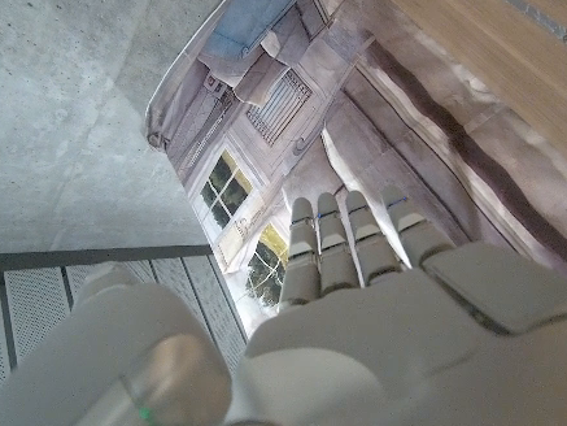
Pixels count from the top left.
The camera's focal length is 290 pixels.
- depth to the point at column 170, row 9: 92.0 cm
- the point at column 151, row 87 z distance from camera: 106.6 cm
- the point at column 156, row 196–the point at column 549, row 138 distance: 146.8 cm
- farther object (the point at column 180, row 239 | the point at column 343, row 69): the point at column 180, row 239
